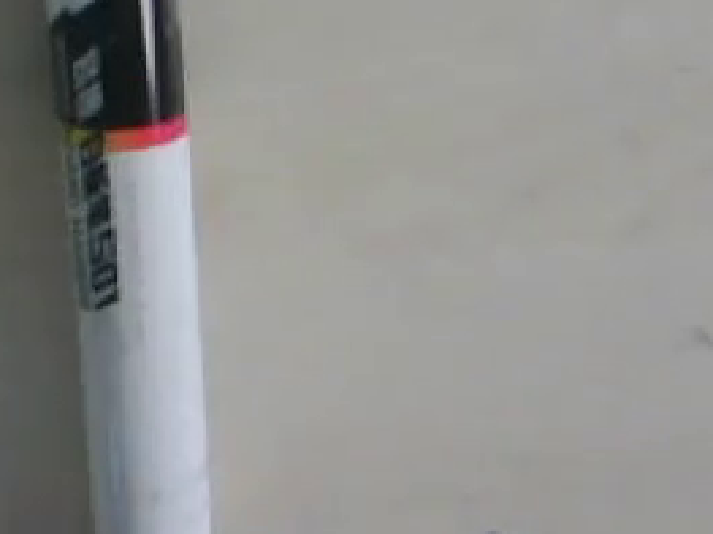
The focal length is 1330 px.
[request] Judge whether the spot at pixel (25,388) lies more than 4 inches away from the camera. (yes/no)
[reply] Yes
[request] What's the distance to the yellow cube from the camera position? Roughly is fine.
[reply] I can't answer that: there isn't a yellow cube in the photo.
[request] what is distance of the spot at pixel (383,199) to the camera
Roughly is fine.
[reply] Its depth is about 7 inches.
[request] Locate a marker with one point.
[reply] (145,394)
